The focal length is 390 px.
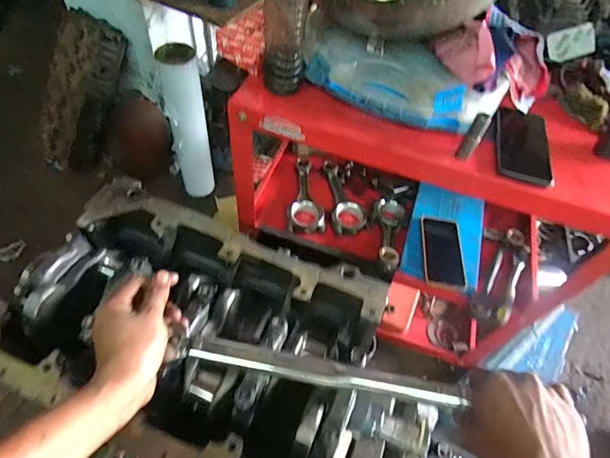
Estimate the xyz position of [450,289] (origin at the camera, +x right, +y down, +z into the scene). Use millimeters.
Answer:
(275, 115, 740)

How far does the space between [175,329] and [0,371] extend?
0.655 ft

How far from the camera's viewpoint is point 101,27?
118.5cm

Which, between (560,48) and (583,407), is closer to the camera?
(560,48)

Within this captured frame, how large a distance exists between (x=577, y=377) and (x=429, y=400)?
41.79 inches

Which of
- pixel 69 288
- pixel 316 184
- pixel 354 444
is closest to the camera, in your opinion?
pixel 69 288

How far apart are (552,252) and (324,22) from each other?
3.827 feet

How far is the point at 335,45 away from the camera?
0.613 metres

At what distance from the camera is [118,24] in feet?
3.981

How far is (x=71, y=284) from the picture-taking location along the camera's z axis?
511 millimetres

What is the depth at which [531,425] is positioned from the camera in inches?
12.15

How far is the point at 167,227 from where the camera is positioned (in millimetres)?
555

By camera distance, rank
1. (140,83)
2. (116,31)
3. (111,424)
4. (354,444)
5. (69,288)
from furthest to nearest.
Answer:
1. (140,83)
2. (116,31)
3. (354,444)
4. (69,288)
5. (111,424)

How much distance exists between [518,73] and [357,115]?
25.7 centimetres

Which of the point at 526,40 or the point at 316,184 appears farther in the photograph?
the point at 316,184

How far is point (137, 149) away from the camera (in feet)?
4.305

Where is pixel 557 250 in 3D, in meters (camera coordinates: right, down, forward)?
(0.862, 0.073, 1.335)

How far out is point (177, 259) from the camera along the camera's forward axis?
1.867 ft

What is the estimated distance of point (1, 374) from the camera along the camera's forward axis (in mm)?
417

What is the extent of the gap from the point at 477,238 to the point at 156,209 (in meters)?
0.649

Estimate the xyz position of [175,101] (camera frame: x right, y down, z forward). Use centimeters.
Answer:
(-35.8, -35.2, 107.9)

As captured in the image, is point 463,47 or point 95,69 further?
point 95,69

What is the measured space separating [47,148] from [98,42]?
401 millimetres
